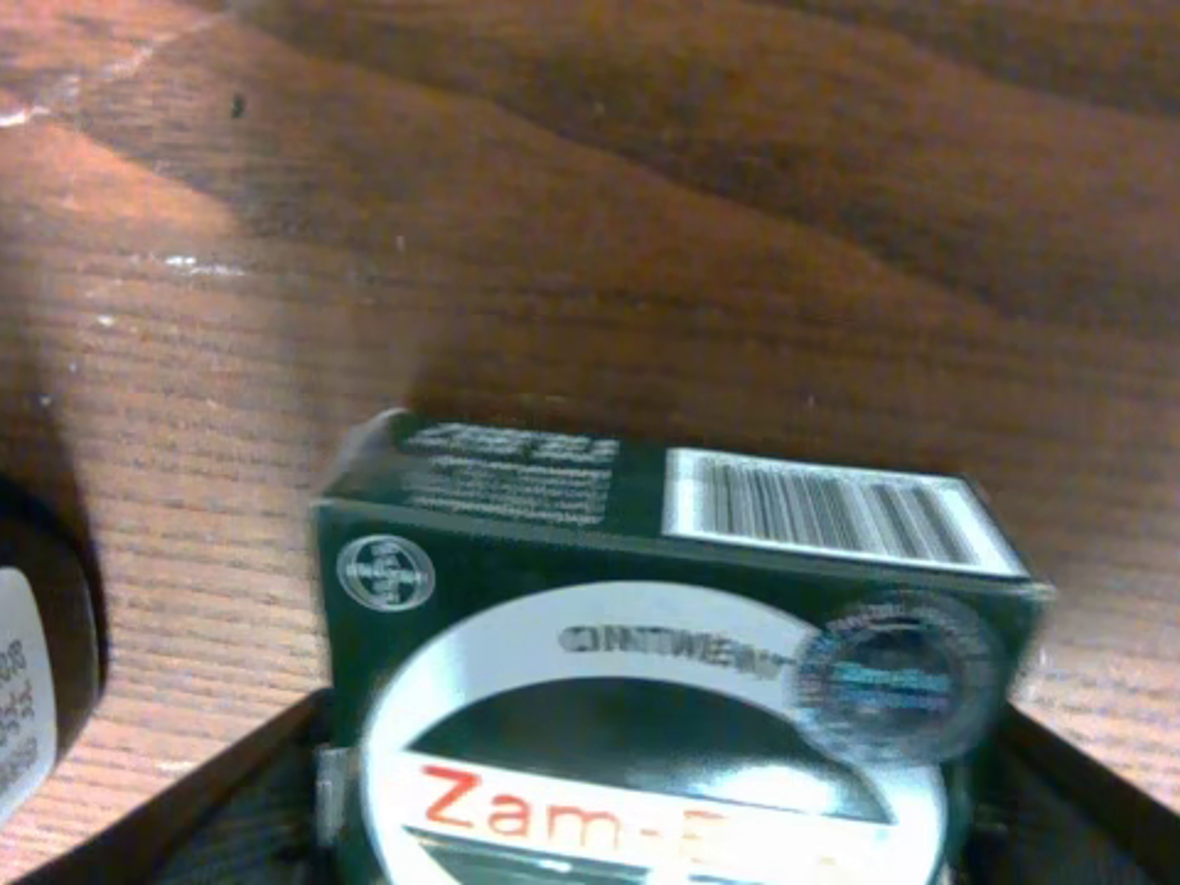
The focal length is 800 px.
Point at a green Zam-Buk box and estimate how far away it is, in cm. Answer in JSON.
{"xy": [677, 642], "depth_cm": 6.9}
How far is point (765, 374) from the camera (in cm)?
8.5
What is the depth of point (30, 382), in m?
0.094
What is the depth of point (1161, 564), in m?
0.089
